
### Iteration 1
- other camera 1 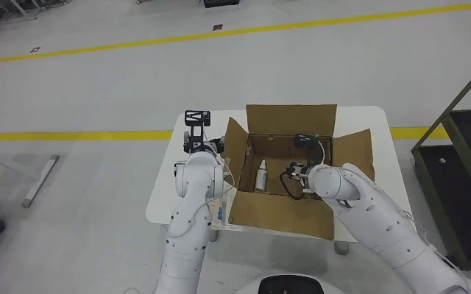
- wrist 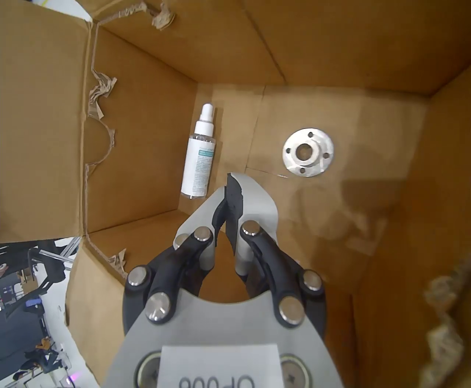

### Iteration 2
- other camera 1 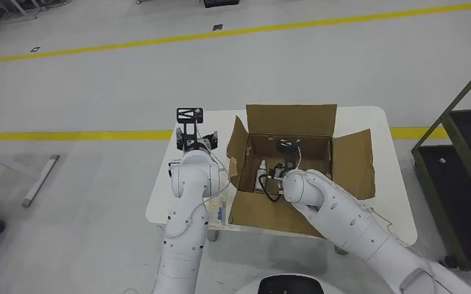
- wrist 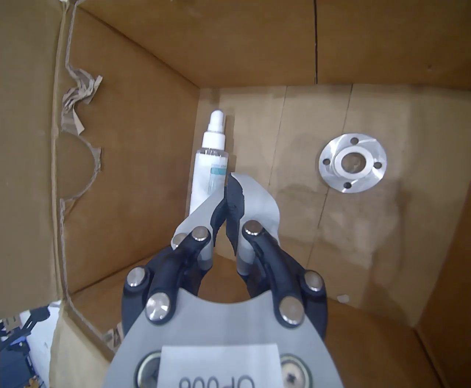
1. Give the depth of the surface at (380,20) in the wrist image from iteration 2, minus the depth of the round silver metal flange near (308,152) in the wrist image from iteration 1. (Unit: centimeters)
-11.2 centimeters
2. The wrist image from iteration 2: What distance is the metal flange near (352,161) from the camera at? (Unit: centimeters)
16.1 centimeters
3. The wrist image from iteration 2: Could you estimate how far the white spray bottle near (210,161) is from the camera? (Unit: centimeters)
19.5 centimeters
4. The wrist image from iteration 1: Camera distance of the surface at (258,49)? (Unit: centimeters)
15.3 centimeters
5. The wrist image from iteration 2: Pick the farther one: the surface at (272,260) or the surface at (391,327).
The surface at (391,327)
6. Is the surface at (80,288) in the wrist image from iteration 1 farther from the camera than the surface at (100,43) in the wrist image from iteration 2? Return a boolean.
True
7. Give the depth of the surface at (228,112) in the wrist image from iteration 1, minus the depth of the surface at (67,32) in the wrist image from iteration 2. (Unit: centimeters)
14.5 centimeters
